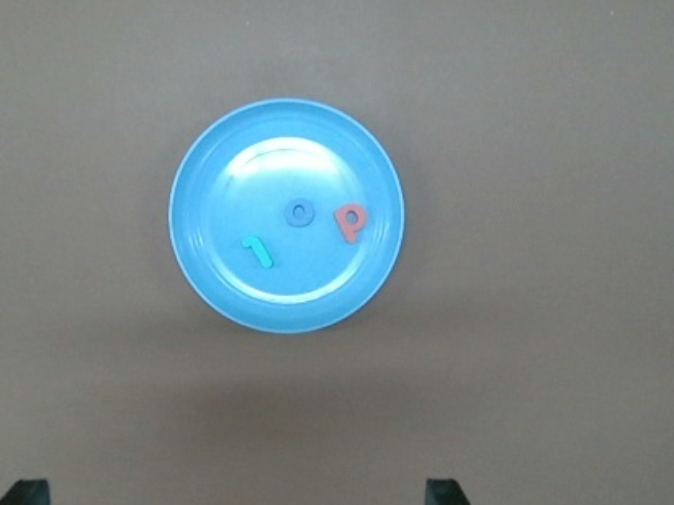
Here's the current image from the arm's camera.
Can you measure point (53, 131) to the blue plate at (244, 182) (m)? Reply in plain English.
A string stretched from point (53, 131) to the blue plate at (244, 182) would measure 0.173 m.
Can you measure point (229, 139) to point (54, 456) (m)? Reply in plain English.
A string stretched from point (229, 139) to point (54, 456) would measure 0.331 m.
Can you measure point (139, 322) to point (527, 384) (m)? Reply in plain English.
A string stretched from point (139, 322) to point (527, 384) would measure 0.351 m.
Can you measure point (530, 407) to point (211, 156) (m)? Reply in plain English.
A string stretched from point (530, 407) to point (211, 156) would measure 0.361 m.
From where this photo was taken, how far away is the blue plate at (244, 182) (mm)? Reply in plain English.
The blue plate at (244, 182) has a depth from the camera of 544 mm.
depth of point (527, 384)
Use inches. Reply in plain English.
From the lens, point (527, 384) is about 23.0 in away.
